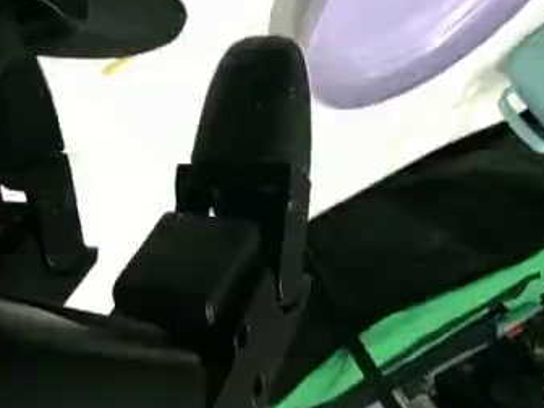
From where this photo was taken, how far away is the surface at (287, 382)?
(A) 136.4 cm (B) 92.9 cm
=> B
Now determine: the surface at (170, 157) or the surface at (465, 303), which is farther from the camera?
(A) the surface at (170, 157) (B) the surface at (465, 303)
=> B
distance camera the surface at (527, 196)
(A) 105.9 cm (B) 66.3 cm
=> A
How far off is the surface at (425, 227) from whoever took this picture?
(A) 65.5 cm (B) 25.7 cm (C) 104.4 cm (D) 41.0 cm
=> C
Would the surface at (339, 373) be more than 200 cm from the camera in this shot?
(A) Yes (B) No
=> B
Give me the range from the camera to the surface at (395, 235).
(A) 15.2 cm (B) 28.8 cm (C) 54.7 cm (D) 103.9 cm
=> D
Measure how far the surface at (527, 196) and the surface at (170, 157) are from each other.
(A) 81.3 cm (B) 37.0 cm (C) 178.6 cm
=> A
